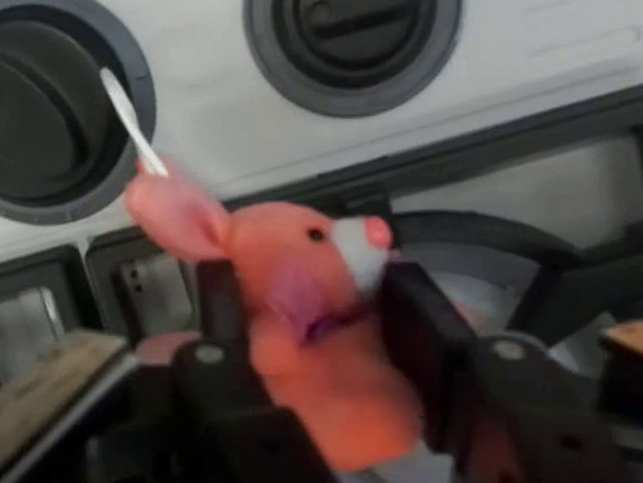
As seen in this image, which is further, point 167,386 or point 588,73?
point 588,73

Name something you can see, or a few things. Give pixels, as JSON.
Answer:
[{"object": "pink doll", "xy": [335, 396]}]

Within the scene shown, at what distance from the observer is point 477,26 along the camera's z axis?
191mm

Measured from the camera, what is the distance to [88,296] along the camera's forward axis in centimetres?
20.3

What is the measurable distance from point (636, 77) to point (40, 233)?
0.475ft

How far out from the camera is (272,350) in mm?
149

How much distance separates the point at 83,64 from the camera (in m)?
0.184

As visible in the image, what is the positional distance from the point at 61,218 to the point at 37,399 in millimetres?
99

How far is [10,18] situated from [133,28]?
0.029m

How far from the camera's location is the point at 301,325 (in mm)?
153

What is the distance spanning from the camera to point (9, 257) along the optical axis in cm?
20.3

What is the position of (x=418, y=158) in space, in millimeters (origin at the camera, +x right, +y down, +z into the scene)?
(21, -19, 192)

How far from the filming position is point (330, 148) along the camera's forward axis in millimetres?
197

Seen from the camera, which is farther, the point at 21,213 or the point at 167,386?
the point at 21,213

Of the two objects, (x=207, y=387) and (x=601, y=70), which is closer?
(x=207, y=387)

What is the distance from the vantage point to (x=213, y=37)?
190mm

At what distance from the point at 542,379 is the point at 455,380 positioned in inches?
0.61

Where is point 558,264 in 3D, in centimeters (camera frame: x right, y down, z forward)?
(5.1, 0.5, 19.2)
